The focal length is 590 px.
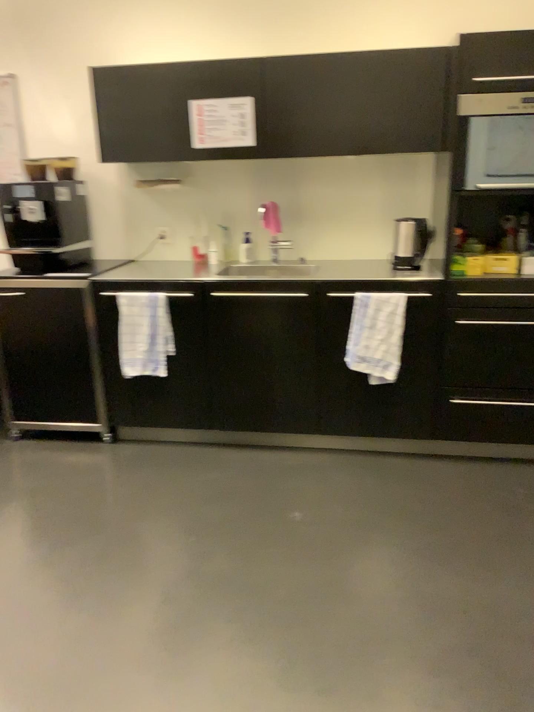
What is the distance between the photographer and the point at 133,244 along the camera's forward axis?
3.42 metres

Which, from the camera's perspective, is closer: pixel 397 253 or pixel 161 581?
pixel 161 581

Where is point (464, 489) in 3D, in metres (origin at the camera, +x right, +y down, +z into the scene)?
(0.88, 0.63, 2.62)

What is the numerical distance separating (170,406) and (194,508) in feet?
2.22

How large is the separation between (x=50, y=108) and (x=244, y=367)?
1.81 metres

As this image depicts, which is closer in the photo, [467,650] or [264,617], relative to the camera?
[467,650]

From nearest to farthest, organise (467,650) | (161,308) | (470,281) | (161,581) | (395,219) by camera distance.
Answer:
(467,650), (161,581), (470,281), (161,308), (395,219)

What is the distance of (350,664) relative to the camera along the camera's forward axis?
171 cm

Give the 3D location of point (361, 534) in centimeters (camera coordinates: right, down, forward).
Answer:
(38, 73, 233)

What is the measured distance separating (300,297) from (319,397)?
0.51 metres

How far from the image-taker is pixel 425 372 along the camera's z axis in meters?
2.79

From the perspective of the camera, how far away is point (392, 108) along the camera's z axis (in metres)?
2.70

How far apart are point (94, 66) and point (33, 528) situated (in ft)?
7.14

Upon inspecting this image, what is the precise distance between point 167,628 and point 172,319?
145 centimetres

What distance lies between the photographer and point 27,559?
7.25ft

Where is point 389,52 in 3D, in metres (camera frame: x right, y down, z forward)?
(0.56, -1.33, 2.66)

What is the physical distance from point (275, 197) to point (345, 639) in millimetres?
2250

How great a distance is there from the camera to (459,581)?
2.05 m

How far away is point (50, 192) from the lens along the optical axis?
322cm

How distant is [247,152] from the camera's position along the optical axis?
2854 mm

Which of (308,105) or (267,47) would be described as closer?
(308,105)

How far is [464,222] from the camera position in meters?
3.07

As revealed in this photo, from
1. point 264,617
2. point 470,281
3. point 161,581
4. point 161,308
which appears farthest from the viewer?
point 161,308
